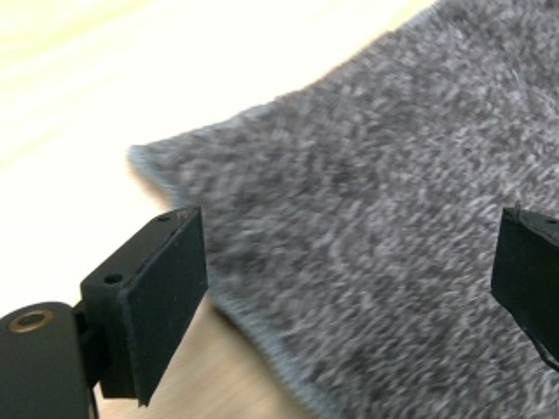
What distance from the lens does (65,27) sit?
0.158 metres

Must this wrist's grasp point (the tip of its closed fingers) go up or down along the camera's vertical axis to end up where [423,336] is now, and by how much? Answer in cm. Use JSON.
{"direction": "down", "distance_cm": 3.1}

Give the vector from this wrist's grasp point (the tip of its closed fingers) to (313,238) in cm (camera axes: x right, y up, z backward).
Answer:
(-0.9, -0.2, -1.2)

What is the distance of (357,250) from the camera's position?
0.403 feet

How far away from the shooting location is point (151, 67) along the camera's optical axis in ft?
0.497

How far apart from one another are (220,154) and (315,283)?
0.056m

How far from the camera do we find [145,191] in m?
0.129

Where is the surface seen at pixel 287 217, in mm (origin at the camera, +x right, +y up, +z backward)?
(3, -3, -127)

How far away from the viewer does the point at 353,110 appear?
0.147 metres

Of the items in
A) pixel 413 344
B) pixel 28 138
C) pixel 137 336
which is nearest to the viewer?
pixel 137 336

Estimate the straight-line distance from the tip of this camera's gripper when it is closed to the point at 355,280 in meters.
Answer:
0.017

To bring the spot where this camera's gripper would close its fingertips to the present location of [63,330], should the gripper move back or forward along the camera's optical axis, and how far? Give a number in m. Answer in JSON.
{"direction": "back", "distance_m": 0.051}

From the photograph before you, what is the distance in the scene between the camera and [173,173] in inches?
5.20

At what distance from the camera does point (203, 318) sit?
4.43 inches

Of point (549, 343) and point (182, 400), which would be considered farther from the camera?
point (182, 400)

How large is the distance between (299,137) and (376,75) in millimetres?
47

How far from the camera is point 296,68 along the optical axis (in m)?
0.155

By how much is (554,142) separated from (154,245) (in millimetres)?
157

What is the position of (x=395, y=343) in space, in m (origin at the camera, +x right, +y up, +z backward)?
(0.035, -0.040, -0.111)

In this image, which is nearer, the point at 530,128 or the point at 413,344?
the point at 413,344

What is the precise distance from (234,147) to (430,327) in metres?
0.089

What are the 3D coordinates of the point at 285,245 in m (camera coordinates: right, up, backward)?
(0.002, -0.012, -0.123)

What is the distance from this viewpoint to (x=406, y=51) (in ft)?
0.534

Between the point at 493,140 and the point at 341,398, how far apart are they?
4.46 inches

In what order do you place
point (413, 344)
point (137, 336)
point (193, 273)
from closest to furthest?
point (137, 336), point (193, 273), point (413, 344)

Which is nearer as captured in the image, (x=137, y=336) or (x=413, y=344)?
(x=137, y=336)
